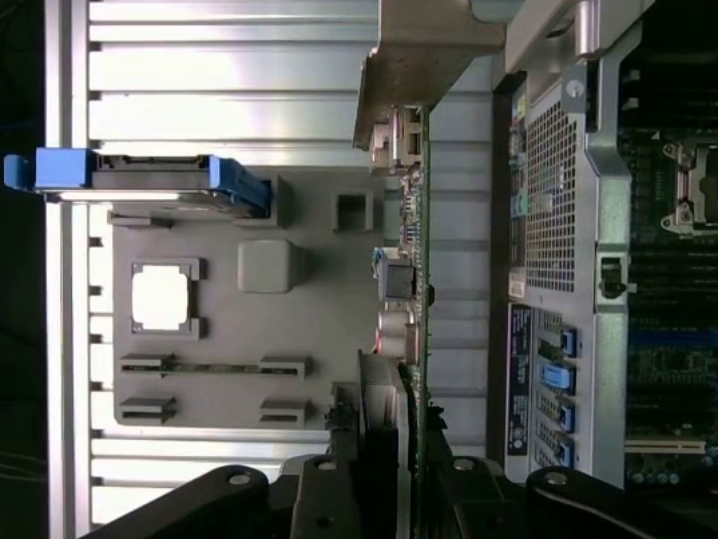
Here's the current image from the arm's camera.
[request] Checking: how far is the spot at (550, 226) from my camera right now in cm? Leave out the unit.
[reply] 32.1
[request] Which one is less deep in the scene, the spot at (647, 313) or the spot at (613, 268)?
[reply] spot at (613, 268)
[request] Report the depth value at the spot at (155, 249). Use cm. Leave out the unit.
[reply] 42.2
